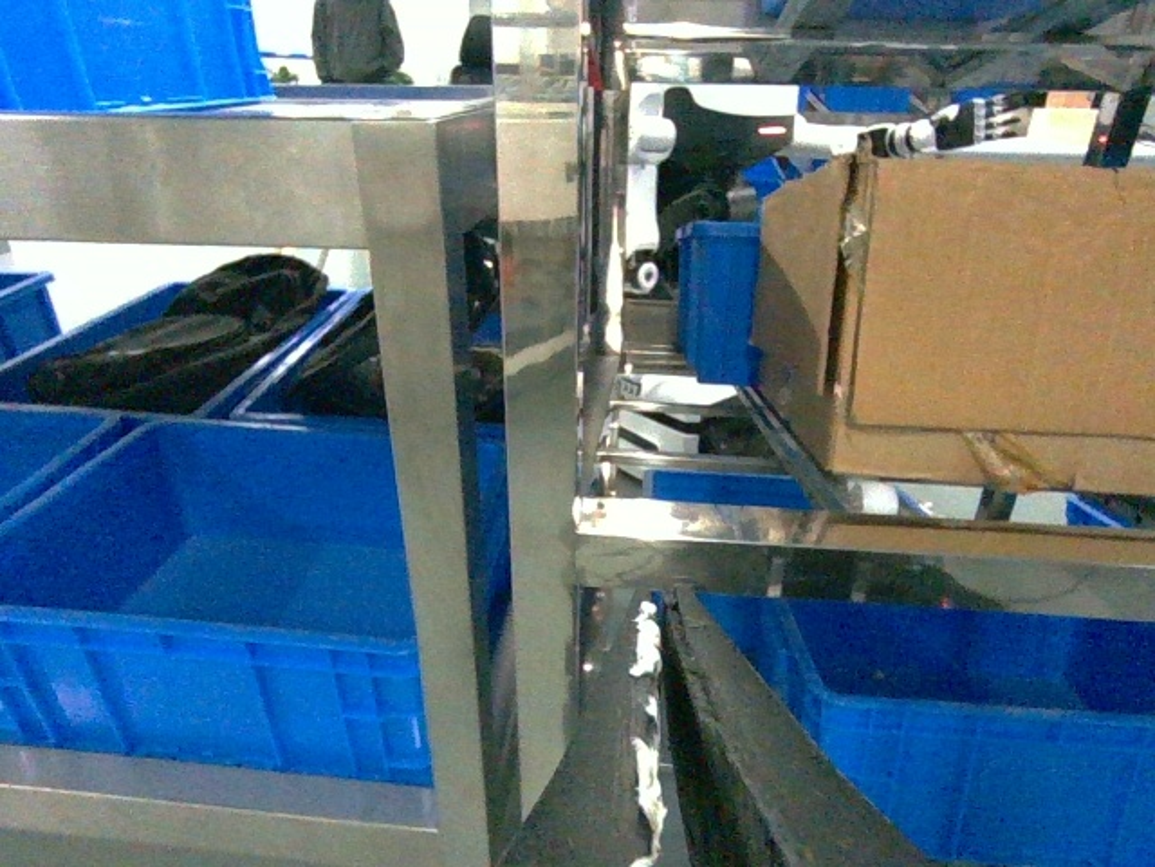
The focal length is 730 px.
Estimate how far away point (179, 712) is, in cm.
59.8
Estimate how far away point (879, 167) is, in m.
0.406
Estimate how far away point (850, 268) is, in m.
0.433
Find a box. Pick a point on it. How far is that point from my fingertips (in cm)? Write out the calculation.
Where the fingertips would meet: pixel (659, 612), depth ≈ 10.0 cm
Box: pixel (957, 307), depth ≈ 42.3 cm
Forward = object depth - fingertip depth = 42.3 - 10.0 = 32.3 cm
Right of the fingertips ≈ 20.1 cm
Down from the fingertips ≈ -10.4 cm
Distance = √(forward² + right² + down²) = √(32.3² + 20.1² + (-10.4)²) = 39.4 cm
